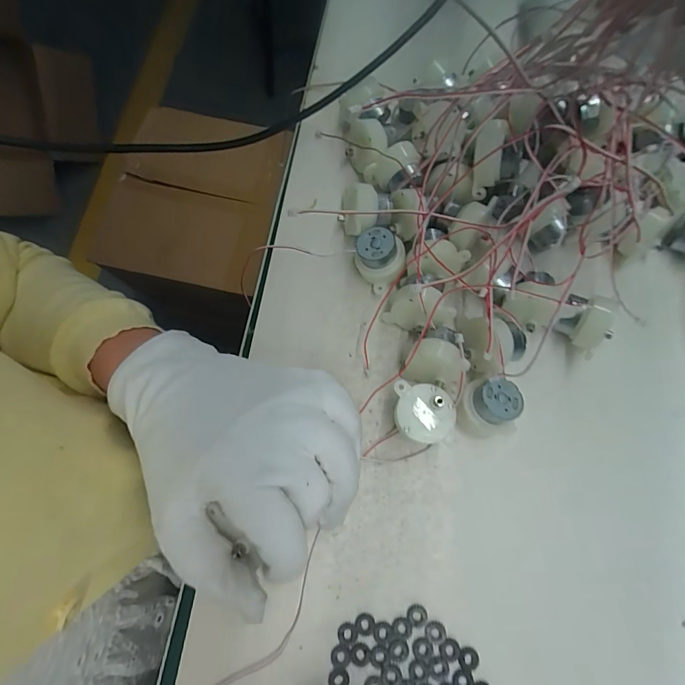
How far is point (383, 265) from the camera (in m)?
0.23
